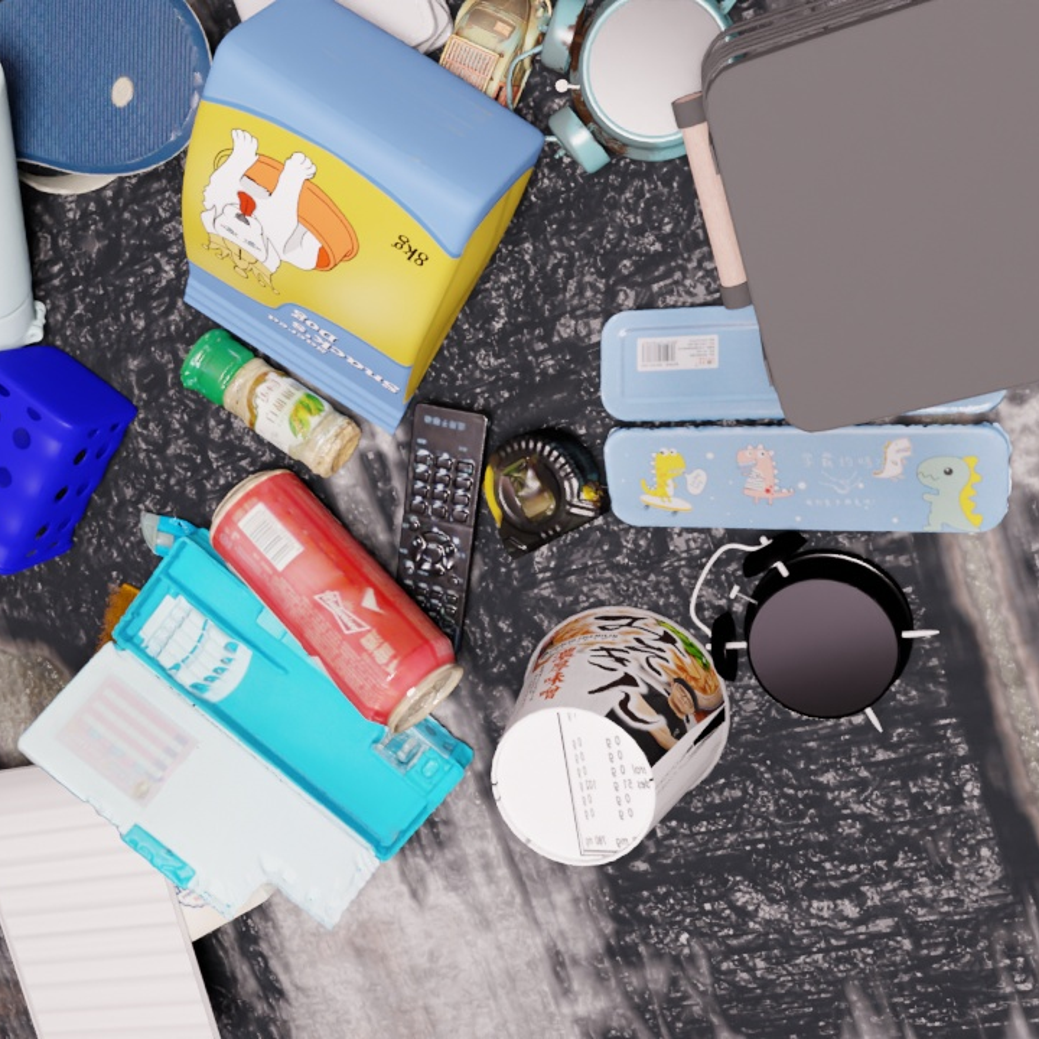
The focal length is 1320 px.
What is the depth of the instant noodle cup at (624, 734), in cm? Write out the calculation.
Opposite edges: (606, 605), (606, 864)
Real size ≈ 14.1 cm
Size in the image = 864 - 605 = 259 px
Distance = focal length · real size / size in the image = 1320 · 14.1 / 259 = 71.9 cm
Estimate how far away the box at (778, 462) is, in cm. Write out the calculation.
Opposite edges: (607, 436), (1011, 444)
Real size ≈ 21.2 cm
Size in the image = √((1011 - 607)² + (444 - 436)²) = 404 px
Distance = focal length · real size / size in the image = 1320 · 21.2 / 404 = 69.3 cm
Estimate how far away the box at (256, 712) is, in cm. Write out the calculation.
Opposite edges: (147, 518), (465, 775)
Real size ≈ 25.5 cm
Size in the image = √((465 - 147)² + (775 - 518)²) = 409 px
Distance = focal length · real size / size in the image = 1320 · 25.5 / 409 = 82.3 cm
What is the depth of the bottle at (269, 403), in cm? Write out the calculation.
Opposite edges: (190, 349), (350, 456)
Real size ≈ 11.6 cm
Size in the image = √((350 - 190)² + (456 - 349)²) = 192 px
Distance = focal length · real size / size in the image = 1320 · 11.6 / 192 = 79.8 cm
